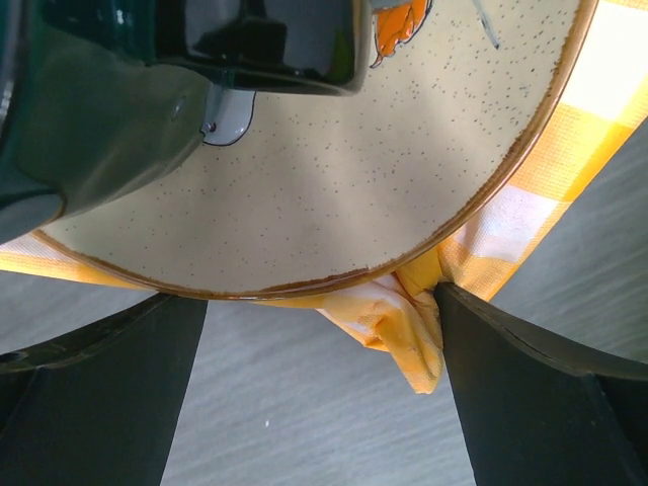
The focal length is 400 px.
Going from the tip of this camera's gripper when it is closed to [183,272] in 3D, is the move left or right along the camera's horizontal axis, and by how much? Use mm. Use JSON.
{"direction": "left", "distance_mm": 38}

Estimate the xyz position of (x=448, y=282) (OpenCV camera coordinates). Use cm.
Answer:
(4.3, 1.4, 13.8)

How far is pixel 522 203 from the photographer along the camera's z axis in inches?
4.70

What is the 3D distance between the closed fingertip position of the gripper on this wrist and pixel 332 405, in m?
0.06

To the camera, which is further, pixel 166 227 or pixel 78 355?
pixel 166 227

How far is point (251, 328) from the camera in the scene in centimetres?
16.3

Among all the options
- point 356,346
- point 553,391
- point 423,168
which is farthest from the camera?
point 356,346

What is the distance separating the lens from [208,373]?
0.560 feet

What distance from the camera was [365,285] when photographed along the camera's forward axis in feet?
0.43

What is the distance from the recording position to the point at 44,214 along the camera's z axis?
6.8cm

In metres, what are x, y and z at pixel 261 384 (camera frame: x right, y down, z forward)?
(-0.027, 0.061, 0.170)

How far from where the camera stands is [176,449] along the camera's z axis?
0.606ft

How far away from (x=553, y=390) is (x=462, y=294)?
5.4cm

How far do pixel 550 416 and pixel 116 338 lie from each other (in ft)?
0.29

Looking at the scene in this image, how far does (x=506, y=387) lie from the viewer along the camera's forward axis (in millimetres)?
90

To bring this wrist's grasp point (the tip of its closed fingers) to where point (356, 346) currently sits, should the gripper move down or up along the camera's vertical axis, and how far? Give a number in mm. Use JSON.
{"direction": "down", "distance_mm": 24}

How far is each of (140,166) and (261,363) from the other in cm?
10.8

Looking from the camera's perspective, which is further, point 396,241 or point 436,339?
point 436,339

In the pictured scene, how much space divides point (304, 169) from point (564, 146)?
0.244 feet

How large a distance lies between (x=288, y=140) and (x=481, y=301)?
0.07 metres

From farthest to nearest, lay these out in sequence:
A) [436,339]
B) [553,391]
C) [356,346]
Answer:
[356,346], [436,339], [553,391]

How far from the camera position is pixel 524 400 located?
82mm

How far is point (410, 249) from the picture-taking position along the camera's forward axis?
0.360 ft

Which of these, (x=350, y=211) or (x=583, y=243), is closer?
(x=350, y=211)

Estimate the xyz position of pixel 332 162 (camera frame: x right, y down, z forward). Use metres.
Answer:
(0.002, -0.022, 0.109)

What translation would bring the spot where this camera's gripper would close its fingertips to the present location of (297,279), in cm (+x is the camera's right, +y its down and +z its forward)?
(-0.5, -0.7, -3.6)

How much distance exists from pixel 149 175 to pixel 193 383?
0.11 metres
